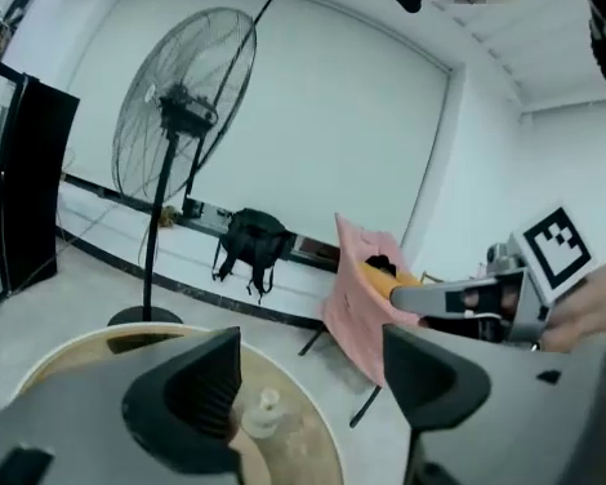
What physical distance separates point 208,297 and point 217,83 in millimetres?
1549

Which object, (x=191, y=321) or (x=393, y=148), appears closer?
(x=191, y=321)

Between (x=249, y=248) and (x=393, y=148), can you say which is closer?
(x=249, y=248)

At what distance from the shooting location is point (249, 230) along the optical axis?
1181mm

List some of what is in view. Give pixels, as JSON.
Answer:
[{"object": "container", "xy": [264, 410]}]

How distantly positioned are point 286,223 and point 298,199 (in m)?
0.199

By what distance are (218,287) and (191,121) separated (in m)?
1.004

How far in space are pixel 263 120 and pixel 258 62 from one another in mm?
483

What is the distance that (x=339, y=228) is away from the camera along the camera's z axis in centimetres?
100.9

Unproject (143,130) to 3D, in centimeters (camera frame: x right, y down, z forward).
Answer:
(-123.9, -83.4, 111.8)

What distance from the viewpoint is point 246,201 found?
1355 mm

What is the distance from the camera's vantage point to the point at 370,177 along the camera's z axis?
1.367 meters

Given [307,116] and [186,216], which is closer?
[307,116]

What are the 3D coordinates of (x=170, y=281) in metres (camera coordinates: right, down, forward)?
(-0.920, 0.283, 1.209)

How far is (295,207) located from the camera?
1.389 metres

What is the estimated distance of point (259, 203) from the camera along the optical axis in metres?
1.364

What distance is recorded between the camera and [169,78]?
1.508 feet

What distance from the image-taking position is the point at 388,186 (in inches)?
54.82
